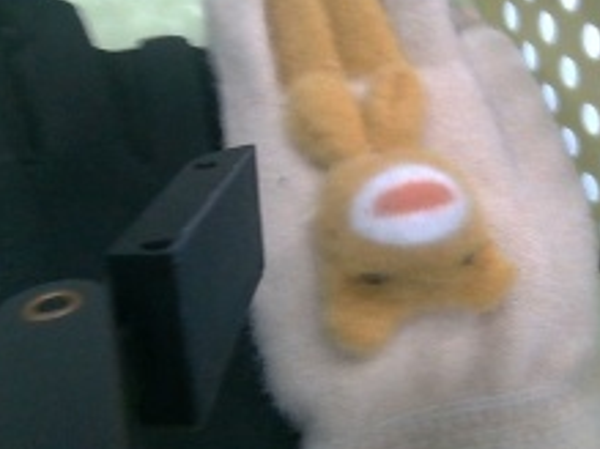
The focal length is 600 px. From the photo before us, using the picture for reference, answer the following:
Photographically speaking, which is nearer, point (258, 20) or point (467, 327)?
point (467, 327)

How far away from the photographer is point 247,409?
0.15 meters

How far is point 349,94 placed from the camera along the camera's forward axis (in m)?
0.16

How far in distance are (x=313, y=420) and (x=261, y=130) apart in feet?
0.25

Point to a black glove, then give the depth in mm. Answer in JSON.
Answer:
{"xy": [34, 151], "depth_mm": 167}

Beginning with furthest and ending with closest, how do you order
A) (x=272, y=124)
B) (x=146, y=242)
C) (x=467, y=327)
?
(x=272, y=124)
(x=467, y=327)
(x=146, y=242)

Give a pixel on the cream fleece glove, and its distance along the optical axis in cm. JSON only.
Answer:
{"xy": [434, 329], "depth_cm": 13.8}

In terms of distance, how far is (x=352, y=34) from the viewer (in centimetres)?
16.7

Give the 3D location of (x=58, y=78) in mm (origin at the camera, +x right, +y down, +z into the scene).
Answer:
(-64, -40, 173)

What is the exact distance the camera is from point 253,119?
16.4cm

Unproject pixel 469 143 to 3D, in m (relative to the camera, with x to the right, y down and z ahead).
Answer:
(0.046, -0.022, 0.154)

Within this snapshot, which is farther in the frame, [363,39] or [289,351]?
[363,39]

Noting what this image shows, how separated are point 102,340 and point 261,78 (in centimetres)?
10.9

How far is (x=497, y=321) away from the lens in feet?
0.45

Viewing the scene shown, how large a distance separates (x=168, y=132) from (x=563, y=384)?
4.69 inches

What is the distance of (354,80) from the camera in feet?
0.54

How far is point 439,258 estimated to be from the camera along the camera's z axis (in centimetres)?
13.6

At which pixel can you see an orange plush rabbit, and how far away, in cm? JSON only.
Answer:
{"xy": [387, 206], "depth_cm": 13.9}

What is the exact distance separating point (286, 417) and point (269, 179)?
0.06m

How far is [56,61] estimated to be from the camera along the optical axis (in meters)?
0.17
